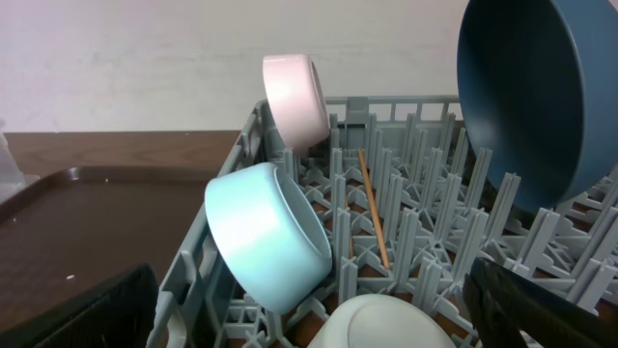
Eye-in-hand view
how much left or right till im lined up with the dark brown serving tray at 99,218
Looks like 26.1 cm left.
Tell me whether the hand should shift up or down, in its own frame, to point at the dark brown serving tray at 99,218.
You'd move down.
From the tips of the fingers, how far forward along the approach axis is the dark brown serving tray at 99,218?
About 25.7 cm.
